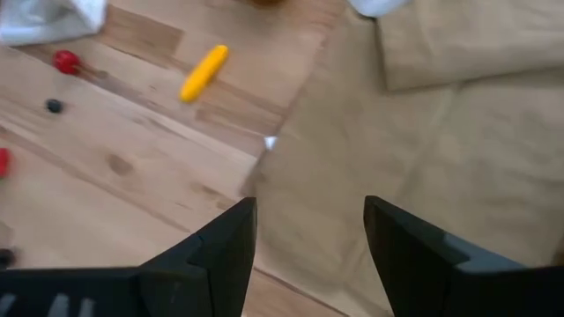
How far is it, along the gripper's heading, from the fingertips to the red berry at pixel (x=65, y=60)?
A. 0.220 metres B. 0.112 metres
A.
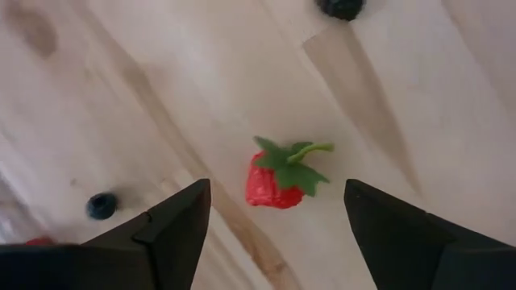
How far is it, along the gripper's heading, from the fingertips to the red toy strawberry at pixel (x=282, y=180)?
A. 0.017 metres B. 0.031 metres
A.
